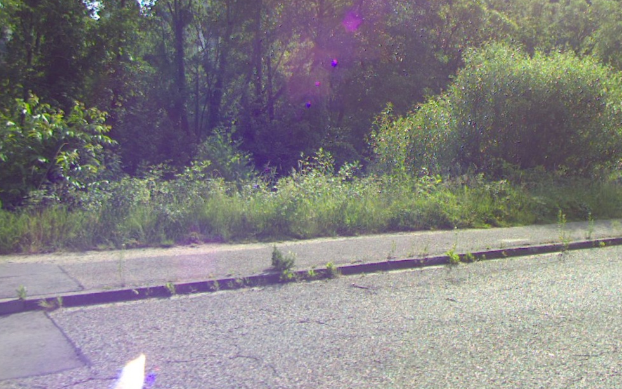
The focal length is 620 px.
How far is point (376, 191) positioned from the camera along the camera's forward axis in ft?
38.3

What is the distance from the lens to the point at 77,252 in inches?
287

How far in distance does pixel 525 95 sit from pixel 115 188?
10741 millimetres

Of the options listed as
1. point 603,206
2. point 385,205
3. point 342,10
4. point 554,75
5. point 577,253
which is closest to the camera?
point 577,253

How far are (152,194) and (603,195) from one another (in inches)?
357

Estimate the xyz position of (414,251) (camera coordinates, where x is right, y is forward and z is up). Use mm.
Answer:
(1268, 7877, -668)

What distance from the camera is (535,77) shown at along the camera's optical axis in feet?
50.5

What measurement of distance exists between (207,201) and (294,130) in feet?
40.3

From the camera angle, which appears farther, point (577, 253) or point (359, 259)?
point (577, 253)

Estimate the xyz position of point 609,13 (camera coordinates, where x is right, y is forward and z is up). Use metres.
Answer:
(15.99, 33.83, 9.37)

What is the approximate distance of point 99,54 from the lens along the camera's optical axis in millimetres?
17047

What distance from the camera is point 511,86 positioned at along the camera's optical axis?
16.0 m

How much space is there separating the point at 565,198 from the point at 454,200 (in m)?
2.49

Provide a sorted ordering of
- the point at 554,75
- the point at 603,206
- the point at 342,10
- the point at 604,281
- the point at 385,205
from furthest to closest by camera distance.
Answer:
1. the point at 342,10
2. the point at 554,75
3. the point at 603,206
4. the point at 385,205
5. the point at 604,281

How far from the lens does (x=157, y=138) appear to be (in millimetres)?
20617

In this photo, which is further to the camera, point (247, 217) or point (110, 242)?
point (247, 217)

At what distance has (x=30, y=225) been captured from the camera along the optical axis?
7.86 meters

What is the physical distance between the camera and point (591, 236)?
971 centimetres

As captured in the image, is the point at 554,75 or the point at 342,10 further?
the point at 342,10

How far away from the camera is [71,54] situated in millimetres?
17508

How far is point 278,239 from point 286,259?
73.9 inches

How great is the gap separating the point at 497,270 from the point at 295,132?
14535 mm

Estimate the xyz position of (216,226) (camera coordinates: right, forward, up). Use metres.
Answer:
(-1.33, 8.75, -0.43)
